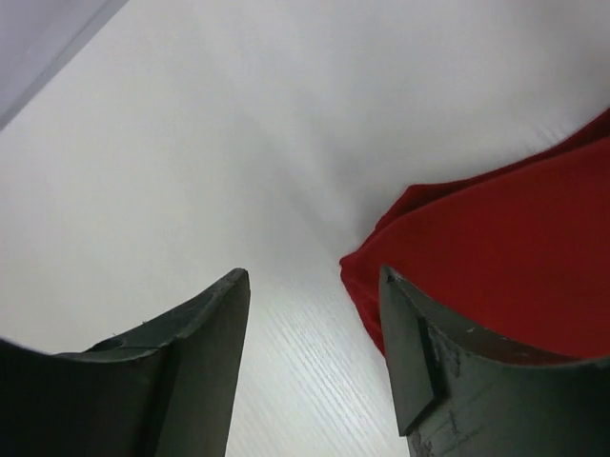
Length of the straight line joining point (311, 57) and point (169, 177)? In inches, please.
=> My estimate is 5 inches.
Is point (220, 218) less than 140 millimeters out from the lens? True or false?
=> false
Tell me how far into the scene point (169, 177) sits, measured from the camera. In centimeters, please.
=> 24 centimeters from the camera.
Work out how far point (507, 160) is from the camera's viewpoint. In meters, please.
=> Depth: 0.19 meters.
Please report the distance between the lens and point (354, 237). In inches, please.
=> Point (354, 237) sits about 9 inches away.
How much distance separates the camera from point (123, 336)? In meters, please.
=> 0.08 meters.
